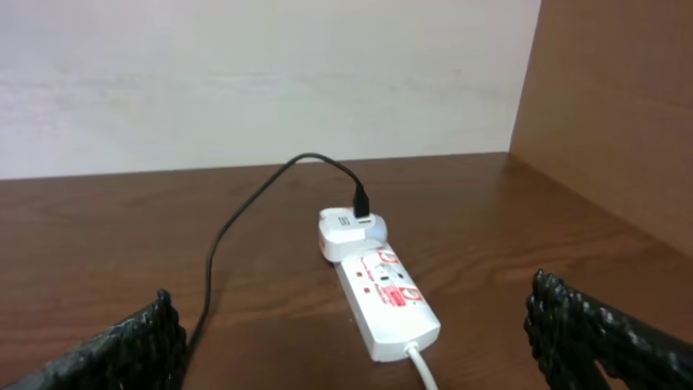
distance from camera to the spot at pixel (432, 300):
35.0 centimetres
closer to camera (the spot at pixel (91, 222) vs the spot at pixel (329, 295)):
The spot at pixel (329, 295)
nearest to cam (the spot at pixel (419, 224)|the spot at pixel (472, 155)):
The spot at pixel (419, 224)
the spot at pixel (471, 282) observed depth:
37.8 centimetres
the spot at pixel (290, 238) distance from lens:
43.0 centimetres
